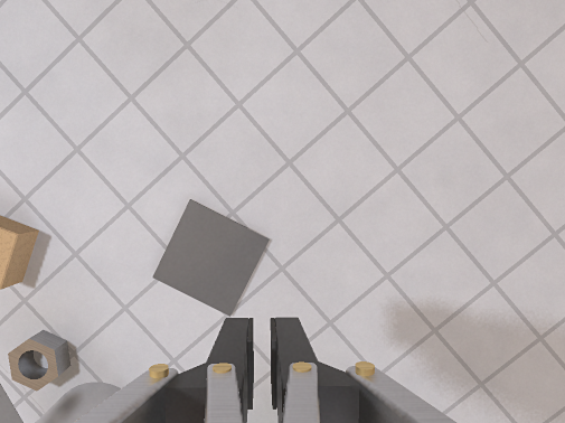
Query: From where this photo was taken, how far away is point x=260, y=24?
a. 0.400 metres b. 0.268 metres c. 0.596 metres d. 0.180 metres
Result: b.
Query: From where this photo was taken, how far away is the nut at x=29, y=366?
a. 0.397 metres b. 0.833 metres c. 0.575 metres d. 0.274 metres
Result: d.
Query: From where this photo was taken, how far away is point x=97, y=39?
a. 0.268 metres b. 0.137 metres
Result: a.
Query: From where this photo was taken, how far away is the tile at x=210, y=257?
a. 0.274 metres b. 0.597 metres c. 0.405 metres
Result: a.
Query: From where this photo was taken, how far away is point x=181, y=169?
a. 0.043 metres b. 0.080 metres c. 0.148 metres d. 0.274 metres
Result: d.
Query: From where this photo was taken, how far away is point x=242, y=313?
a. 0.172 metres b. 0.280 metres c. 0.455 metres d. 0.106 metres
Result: b.
